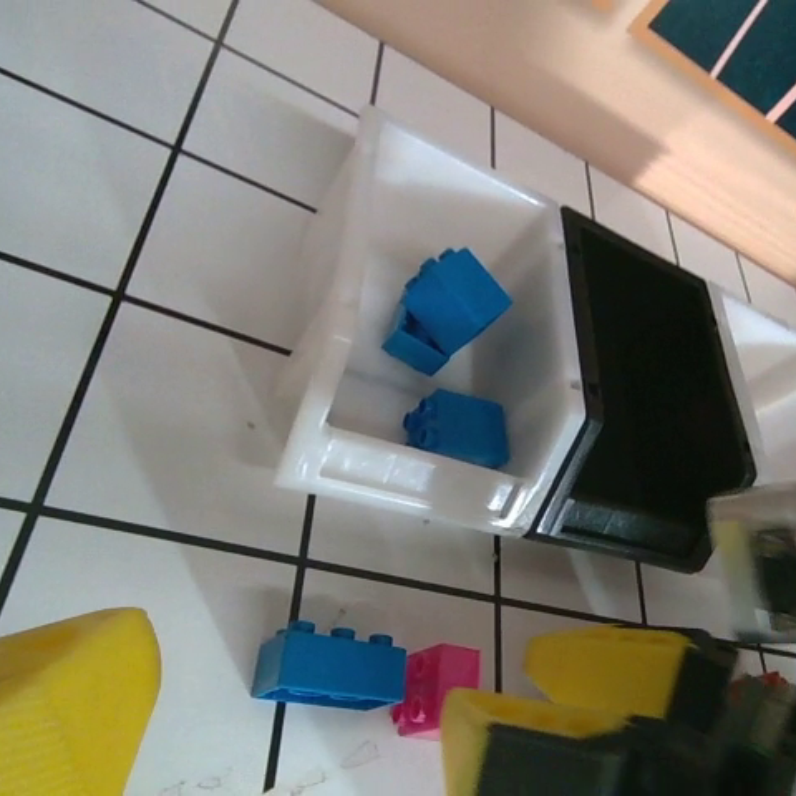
<question>Printed on a clear overhead transparency and flipped over, which side of the blue lego at pixel (304, 667) would the pink lego at pixel (445, 667) show up on, left or right?</question>
<answer>Left.</answer>
<question>Which way would a fan aimed from the blue lego at pixel (304, 667) at the blue brick at pixel (456, 299) push the air, left or right as seen by the camera?</question>
<answer>Right.</answer>
<question>If the photo is rotated 90 degrees clockwise, which ends up farther right: the pink lego at pixel (445, 667) or the blue brick at pixel (456, 299)?</question>
<answer>The blue brick.</answer>
